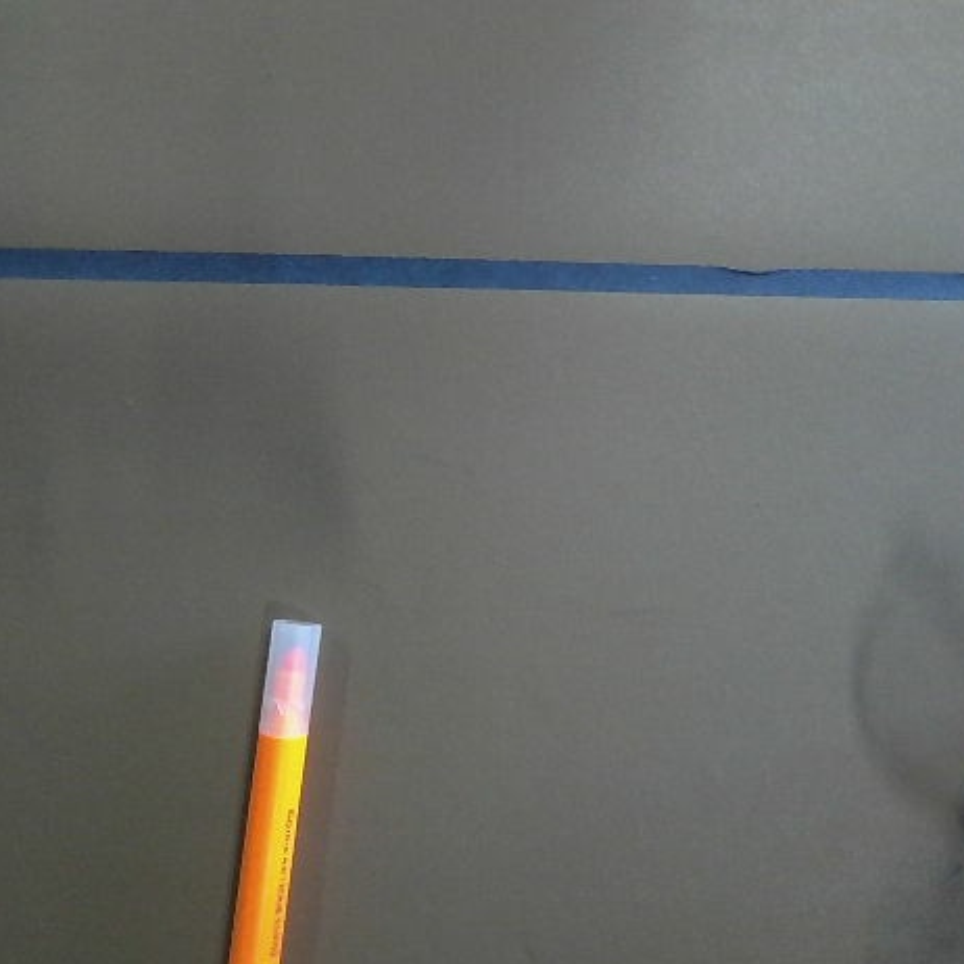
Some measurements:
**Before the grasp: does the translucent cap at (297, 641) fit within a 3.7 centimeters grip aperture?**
yep

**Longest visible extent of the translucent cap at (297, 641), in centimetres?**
It's about 3.7 centimeters long.

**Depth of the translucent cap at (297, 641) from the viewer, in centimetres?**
Approximately 31.2 centimeters.

